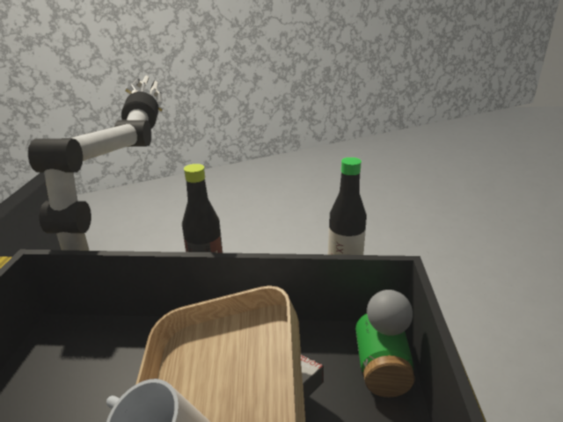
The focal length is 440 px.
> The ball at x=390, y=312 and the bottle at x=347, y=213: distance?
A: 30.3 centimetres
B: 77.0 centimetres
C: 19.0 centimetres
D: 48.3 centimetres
C: 19.0 centimetres
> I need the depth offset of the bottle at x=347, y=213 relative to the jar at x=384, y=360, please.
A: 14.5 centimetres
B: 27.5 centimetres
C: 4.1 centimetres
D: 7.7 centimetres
A: 14.5 centimetres
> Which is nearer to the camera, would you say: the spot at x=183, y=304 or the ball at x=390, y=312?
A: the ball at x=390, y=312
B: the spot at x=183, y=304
A: the ball at x=390, y=312
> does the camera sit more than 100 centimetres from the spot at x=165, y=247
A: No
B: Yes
B: Yes
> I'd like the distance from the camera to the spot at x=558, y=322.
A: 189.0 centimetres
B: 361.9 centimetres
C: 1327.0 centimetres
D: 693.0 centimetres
A: 189.0 centimetres
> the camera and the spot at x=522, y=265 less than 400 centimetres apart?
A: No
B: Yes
B: Yes
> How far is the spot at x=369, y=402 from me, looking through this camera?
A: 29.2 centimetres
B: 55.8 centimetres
B: 55.8 centimetres
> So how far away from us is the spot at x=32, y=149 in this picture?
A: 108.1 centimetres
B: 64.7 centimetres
B: 64.7 centimetres
